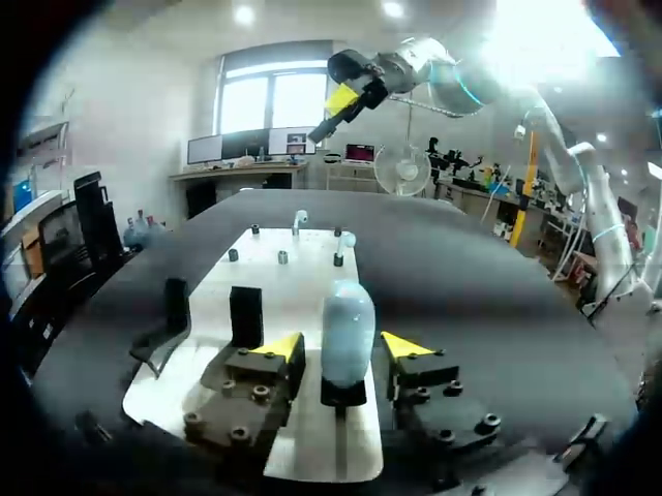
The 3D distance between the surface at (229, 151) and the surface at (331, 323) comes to 274.3 cm.
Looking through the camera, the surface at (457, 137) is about 219.6 cm away.
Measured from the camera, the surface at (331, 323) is 8.7 cm away.
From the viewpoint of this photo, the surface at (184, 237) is 29.7 cm away.
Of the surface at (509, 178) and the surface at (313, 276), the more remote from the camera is the surface at (509, 178).
